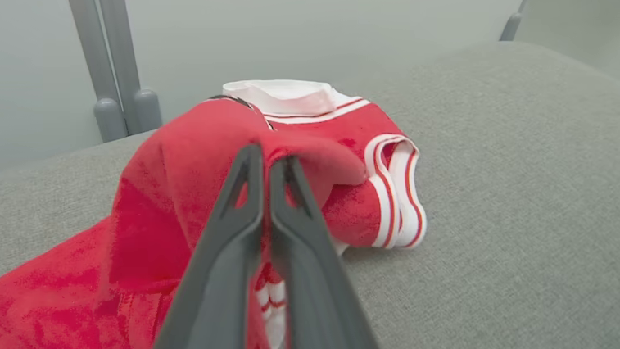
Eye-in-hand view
Query: Is it more than 0.82 m from the camera to the spot at pixel (x=110, y=131)?
Result: nope
Query: What's the range from the camera to the spot at pixel (x=432, y=251), in meters? Number only.
Result: 0.317
Query: Please identify which of the spot at pixel (x=158, y=11) and the spot at pixel (x=51, y=220) is nearest the camera.
Result: spot at pixel (x=51, y=220)
Query: distance camera the spot at pixel (x=14, y=61)
[meters] Number only.
Result: 0.499
Query: Tell me the distance from the viewpoint to the spot at pixel (x=171, y=61). [meters] Number only.
Result: 0.635
